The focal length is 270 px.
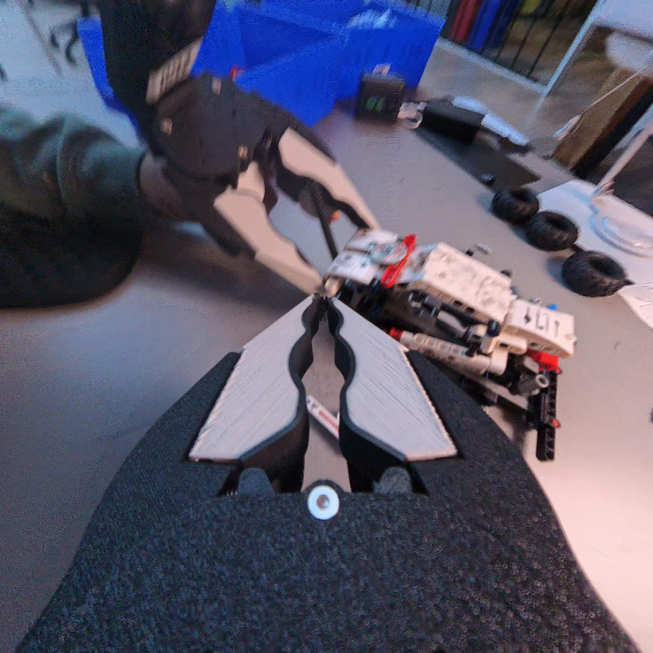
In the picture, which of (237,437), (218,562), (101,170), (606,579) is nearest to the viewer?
(218,562)

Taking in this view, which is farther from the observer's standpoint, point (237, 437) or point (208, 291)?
point (208, 291)

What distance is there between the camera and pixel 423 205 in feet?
1.186

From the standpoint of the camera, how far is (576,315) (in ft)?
0.925

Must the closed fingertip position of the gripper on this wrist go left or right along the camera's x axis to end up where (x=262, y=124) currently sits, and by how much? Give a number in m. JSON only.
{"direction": "left", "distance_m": 0.042}

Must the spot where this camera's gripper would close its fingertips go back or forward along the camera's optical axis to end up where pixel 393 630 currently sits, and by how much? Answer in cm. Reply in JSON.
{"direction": "back", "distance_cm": 11.5}

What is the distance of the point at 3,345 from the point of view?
0.204 metres

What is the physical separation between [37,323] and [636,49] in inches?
24.16

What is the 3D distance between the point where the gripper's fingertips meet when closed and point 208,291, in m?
0.147

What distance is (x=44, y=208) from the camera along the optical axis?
0.747ft

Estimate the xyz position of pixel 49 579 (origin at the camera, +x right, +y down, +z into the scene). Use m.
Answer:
(-0.143, 0.131, 0.141)

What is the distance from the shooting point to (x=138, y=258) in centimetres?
26.3

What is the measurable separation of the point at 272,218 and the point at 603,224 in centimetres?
43.2

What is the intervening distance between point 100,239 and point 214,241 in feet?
0.313

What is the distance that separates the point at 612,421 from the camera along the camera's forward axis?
8.77 inches

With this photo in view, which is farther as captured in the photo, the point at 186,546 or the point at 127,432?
the point at 127,432

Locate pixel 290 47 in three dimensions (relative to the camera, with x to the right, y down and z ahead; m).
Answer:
(-0.059, -0.461, 0.453)

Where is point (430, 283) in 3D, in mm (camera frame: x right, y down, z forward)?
(63, -26, 165)

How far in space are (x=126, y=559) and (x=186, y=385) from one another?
0.174m

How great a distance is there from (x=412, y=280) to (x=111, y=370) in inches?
8.78

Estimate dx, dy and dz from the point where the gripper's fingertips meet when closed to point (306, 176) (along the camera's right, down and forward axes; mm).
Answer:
(-14, -93, 43)

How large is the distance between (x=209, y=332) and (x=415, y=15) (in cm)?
77.1

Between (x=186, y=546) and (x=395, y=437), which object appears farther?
(x=395, y=437)

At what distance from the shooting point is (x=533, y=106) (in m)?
2.692

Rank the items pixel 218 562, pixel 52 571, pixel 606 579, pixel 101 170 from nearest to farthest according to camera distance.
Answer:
pixel 218 562
pixel 52 571
pixel 606 579
pixel 101 170

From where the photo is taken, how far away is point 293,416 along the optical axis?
0.072 meters

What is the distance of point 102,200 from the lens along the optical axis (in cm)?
22.7
